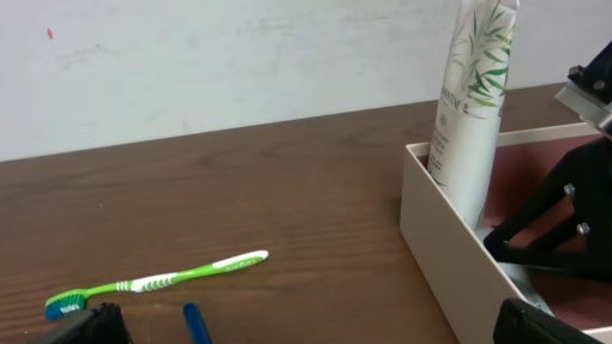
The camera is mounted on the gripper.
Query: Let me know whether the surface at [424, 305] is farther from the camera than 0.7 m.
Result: Nope.
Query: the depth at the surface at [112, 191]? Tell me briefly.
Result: Close to 0.474 m.
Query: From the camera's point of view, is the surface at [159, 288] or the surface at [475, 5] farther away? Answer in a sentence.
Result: The surface at [159, 288] is the more distant one.
